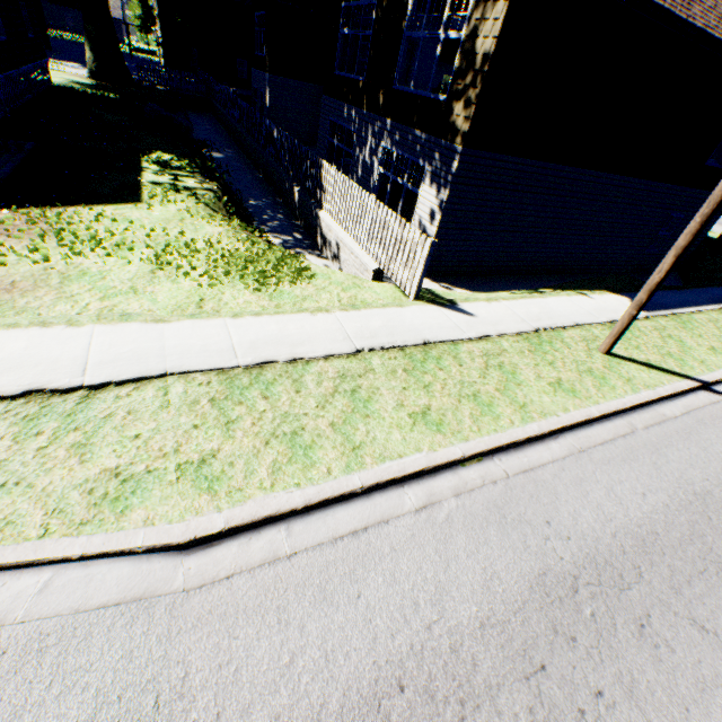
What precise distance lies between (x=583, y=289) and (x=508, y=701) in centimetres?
1020

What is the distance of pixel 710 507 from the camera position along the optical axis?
14.9 feet

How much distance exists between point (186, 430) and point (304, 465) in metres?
1.30

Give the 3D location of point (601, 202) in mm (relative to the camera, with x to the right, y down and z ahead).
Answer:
(8147, -5361, 12211)

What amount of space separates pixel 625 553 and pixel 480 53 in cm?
987

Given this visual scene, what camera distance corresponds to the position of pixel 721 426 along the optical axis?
236 inches

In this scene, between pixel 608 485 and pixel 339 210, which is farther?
pixel 339 210

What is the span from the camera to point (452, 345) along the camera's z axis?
616 cm

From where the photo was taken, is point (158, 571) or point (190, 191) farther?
point (190, 191)

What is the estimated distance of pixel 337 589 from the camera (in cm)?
302

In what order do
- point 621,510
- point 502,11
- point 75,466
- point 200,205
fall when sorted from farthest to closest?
point 200,205, point 502,11, point 621,510, point 75,466

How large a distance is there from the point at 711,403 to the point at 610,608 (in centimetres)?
539

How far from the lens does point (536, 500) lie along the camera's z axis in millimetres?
4117

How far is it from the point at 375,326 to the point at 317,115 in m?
24.8

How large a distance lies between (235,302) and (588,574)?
5.92m

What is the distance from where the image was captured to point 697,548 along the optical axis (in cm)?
401

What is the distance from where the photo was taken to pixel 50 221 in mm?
7141

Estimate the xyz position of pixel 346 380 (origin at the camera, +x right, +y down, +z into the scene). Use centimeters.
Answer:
(-19, 27, 493)

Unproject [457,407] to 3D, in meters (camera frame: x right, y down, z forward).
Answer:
(1.32, 0.64, 4.93)

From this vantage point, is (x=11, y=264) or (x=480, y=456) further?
(x=11, y=264)

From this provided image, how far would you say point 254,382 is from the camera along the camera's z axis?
4.56 m

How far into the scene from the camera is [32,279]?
554 centimetres

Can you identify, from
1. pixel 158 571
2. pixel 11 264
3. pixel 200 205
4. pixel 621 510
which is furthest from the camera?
pixel 200 205
